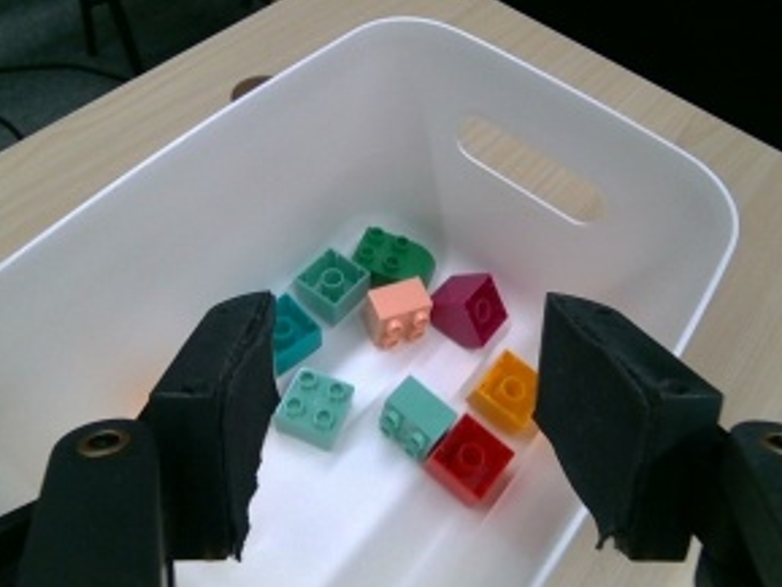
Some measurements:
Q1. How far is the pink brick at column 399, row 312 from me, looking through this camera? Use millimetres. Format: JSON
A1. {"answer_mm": 315}

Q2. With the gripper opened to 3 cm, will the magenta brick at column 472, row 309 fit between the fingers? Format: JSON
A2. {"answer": false}

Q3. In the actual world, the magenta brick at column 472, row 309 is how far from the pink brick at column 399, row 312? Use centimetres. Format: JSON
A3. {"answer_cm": 4.3}

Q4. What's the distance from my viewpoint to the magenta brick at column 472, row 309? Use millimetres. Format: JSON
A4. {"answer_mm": 326}

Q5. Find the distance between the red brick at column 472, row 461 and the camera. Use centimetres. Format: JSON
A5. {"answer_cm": 29.3}

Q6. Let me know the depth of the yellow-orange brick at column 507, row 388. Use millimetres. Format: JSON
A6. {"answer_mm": 310}

